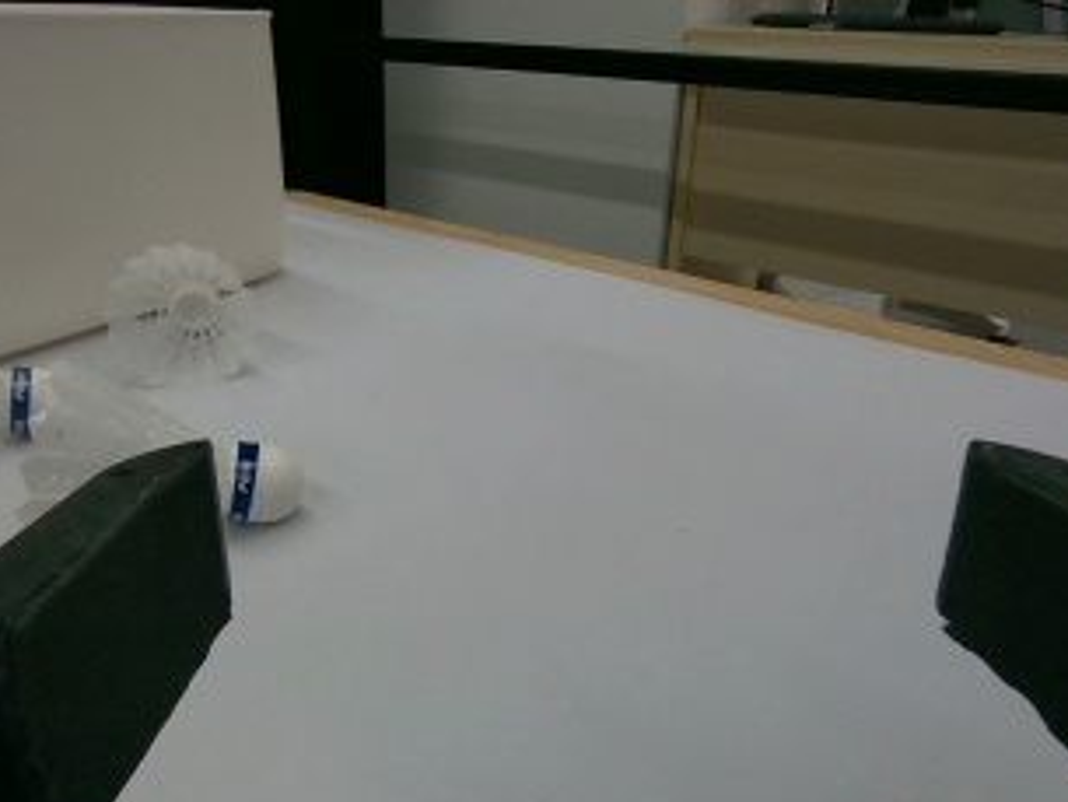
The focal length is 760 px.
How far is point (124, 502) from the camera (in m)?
0.077
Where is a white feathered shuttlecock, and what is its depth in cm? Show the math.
Position in the image: (176, 295)
Edges: (178, 246), (178, 383)
Size in pixels = 383 - 246 = 137 px
Physical size ≈ 6.2 cm
Distance from the camera = focal length × physical size / size in pixels = 760 × 6.2 / 137 = 34.4 cm
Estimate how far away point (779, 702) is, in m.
0.190
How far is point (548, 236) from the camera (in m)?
1.659
